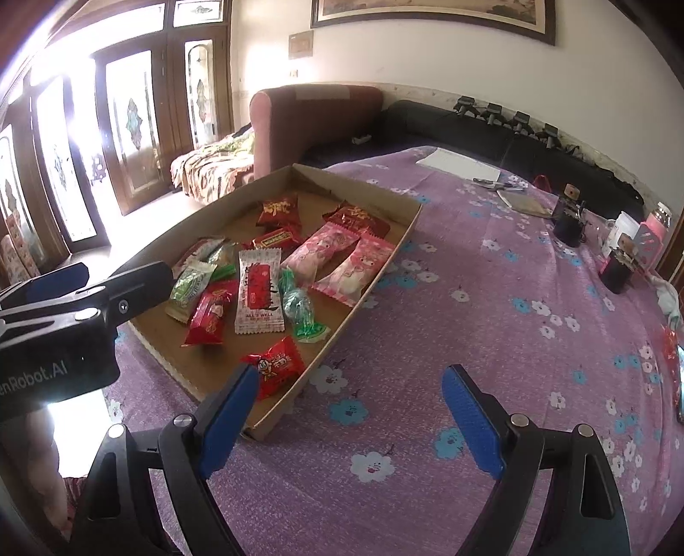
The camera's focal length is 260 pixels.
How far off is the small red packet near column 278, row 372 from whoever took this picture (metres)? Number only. 0.162
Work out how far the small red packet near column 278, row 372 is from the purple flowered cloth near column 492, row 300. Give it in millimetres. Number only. 212
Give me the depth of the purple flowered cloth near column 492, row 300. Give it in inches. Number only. 9.5
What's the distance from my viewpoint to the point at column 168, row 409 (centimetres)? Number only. 13.7
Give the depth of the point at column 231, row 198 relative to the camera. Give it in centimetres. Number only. 28.4
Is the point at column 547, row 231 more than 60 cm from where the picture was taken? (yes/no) no
